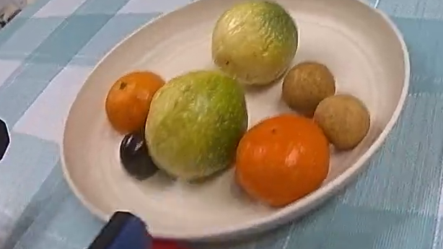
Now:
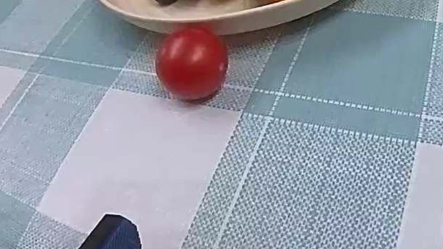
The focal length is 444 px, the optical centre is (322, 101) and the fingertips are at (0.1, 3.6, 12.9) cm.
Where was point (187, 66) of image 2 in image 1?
out of view
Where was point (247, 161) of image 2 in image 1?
out of view
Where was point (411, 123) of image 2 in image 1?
out of view
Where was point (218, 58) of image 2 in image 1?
out of view
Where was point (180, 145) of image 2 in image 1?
out of view
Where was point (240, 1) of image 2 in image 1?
[217, 186]
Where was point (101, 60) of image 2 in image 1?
[77, 239]
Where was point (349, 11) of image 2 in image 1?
[339, 203]
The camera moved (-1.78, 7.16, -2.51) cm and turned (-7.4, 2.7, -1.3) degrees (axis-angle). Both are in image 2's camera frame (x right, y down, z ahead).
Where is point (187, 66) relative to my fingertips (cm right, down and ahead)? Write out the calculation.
Same point in image 1: out of view, so can't triangulate
Depth ≈ 19.3 cm
Right of the camera ≈ -6.1 cm
Down from the camera ≈ -1.6 cm
From the fingertips = (right, down, depth) − fingertips = (-6.1, -1.6, 19.3) − (0.1, 3.6, 12.9) = (-6.2, -5.2, 6.4) cm
Between the fingers? no
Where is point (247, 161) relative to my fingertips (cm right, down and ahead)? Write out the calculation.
Same point in image 1: out of view, so can't triangulate
Depth ≈ 18.7 cm
Right of the camera = (x − centre x) × depth ÷ focal length = (247 − 322) × 18.7 ÷ 444 = -3.2 cm
Down from the camera = (y − centre y) × depth ÷ focal length = (161 − 101) × 18.7 ÷ 444 = 2.5 cm
From the fingertips = (right, down, depth) − fingertips = (-3.2, 2.5, 18.7) − (0.1, 3.6, 12.9) = (-3.3, -1.1, 5.8) cm
Between the fingers? no
